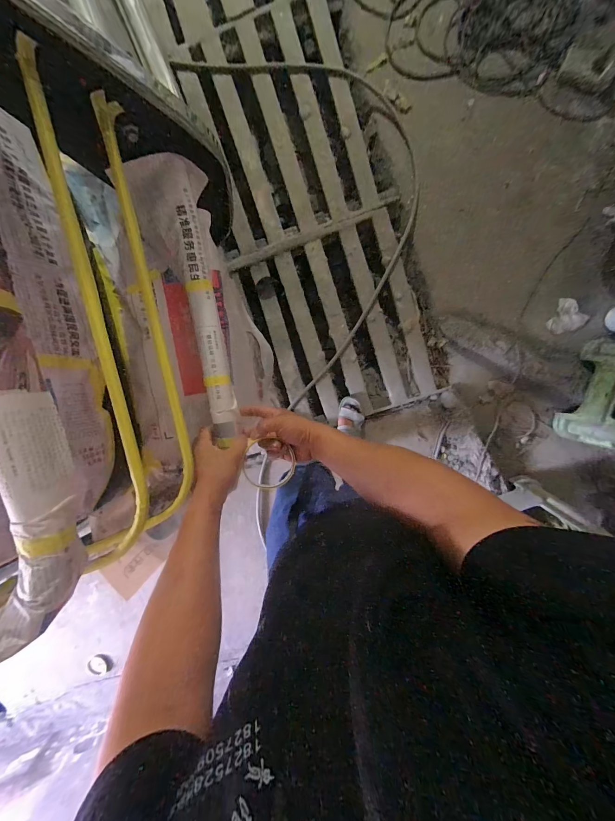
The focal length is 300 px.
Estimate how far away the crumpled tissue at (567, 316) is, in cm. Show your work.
Edges: (547, 320), (588, 320)
Actual span ≈ 15.9 cm
Apparent span = 588 − 547 = 41 px
Distance = focal length × actual span / apparent span = 300 × 15.9 / 41 = 116.3 cm
